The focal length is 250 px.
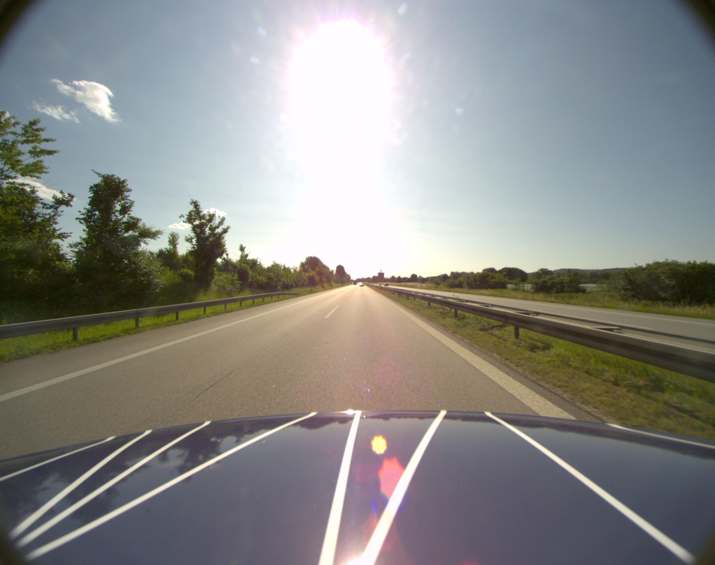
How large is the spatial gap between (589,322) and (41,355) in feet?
59.4

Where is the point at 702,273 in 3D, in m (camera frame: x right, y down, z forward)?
(26.06, -0.88, 19.03)

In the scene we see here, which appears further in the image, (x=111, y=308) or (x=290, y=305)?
(x=290, y=305)

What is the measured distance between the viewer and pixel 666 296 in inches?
798

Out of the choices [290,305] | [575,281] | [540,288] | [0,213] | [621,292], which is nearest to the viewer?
[0,213]

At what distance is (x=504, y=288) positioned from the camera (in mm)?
46430

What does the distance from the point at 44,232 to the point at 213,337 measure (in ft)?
43.2

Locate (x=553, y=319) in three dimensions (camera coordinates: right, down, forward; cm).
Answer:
(845, 149, 1093)

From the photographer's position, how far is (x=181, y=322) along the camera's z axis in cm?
1131

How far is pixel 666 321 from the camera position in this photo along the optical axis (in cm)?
1111

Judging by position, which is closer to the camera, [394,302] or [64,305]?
[64,305]

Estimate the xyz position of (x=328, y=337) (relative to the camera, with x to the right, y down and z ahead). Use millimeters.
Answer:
(-928, 1589, 7606)

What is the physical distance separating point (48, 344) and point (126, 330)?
201 centimetres

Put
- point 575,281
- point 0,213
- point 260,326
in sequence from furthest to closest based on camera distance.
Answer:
point 575,281 > point 0,213 > point 260,326

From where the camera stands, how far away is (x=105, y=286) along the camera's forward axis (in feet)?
41.9

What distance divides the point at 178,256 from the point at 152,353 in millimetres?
19833

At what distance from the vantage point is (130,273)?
12899 mm

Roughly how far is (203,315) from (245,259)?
78.1 feet

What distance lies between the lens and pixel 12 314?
897 centimetres

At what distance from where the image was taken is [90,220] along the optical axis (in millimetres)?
12054

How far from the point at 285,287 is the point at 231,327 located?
31551 millimetres

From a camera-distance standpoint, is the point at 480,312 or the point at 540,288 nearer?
the point at 480,312

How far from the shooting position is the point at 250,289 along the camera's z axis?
30.2 metres
